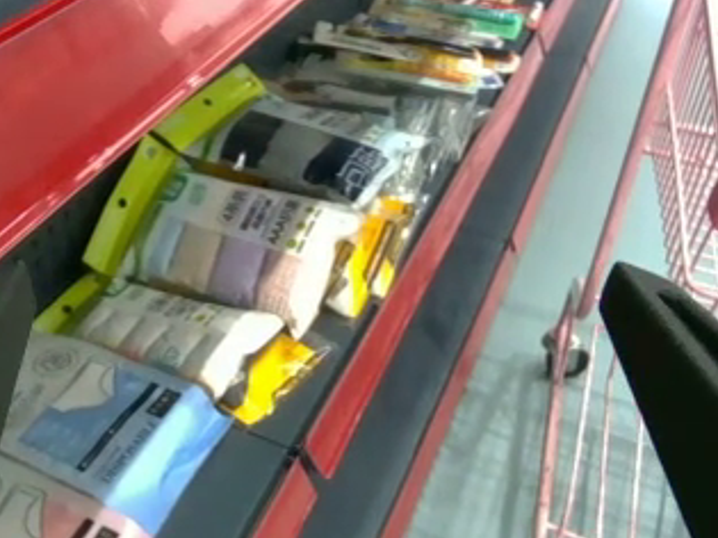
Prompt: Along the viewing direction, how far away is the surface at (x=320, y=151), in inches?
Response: I'd estimate 29.0 in.

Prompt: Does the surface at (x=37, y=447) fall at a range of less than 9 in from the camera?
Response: No

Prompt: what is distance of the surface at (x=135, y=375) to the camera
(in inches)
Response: It's roughly 23.0 in from the lens.

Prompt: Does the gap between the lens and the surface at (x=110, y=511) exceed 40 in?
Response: No

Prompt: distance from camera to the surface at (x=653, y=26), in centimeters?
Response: It's 253.4 cm away.

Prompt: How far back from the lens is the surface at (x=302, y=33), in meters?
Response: Looks like 1.052 m.

